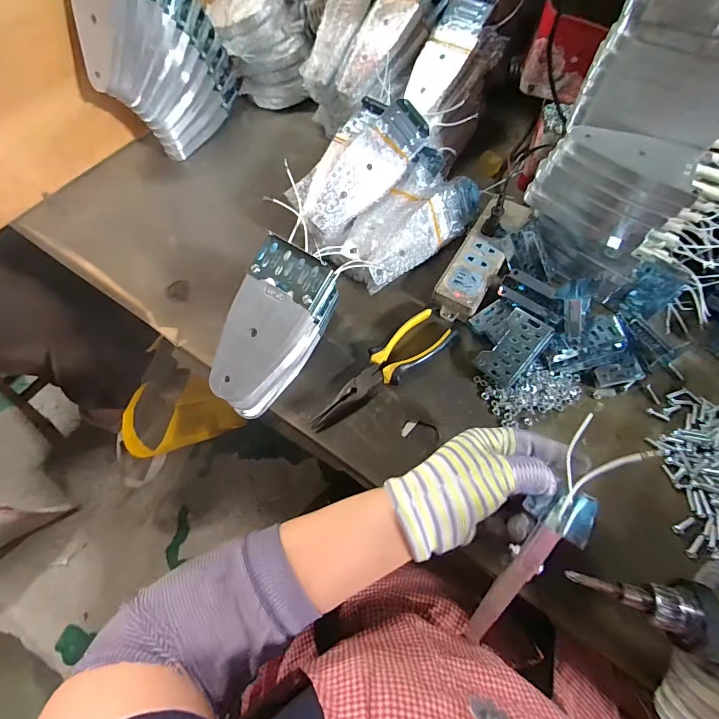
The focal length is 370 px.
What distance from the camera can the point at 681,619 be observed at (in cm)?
22.9

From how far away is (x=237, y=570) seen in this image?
25.6cm

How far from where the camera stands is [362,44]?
48.4 cm

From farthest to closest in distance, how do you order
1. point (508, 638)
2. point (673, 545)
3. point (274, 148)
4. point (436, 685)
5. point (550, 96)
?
point (274, 148)
point (550, 96)
point (508, 638)
point (673, 545)
point (436, 685)

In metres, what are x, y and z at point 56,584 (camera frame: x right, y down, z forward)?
(-0.797, 0.592, 0.981)

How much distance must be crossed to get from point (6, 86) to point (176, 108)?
0.18 m

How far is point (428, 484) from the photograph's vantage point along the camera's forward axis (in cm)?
25.8

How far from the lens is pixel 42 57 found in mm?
446

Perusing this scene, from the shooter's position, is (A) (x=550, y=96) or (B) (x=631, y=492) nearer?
(B) (x=631, y=492)

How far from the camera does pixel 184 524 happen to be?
1.06 metres

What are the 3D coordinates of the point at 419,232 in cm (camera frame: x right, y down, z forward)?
(7.3, -15.3, 45.0)

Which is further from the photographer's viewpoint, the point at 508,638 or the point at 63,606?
the point at 63,606

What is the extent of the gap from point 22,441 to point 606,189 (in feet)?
5.10

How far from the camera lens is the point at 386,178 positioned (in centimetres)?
45.1

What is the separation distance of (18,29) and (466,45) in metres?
0.52

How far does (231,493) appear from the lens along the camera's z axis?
1.09m

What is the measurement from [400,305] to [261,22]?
45.0cm

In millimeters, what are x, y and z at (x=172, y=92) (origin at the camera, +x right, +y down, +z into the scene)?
(-257, -367, 514)

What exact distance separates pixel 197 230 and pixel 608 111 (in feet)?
1.71

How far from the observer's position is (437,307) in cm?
44.6

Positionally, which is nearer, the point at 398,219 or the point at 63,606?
the point at 398,219

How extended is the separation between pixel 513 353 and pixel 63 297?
0.90 metres

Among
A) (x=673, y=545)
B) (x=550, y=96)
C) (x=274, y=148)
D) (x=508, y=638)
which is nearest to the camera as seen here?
(x=673, y=545)
